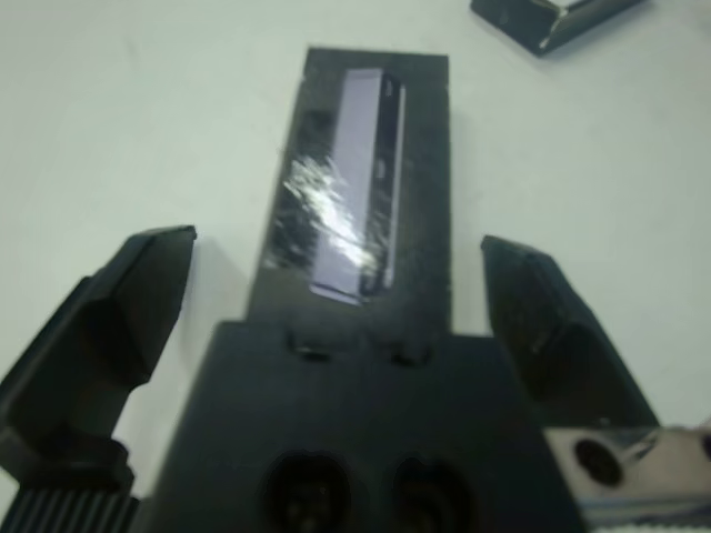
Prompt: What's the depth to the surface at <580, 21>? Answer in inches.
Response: 5.9 inches or so.

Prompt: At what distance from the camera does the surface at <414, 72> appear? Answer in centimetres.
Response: It's about 10.9 centimetres away.

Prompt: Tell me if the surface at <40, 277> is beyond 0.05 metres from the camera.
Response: Yes.

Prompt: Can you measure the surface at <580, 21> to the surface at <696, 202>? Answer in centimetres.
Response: Best guess: 9.7 centimetres.

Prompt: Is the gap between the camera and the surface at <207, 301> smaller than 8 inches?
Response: Yes.

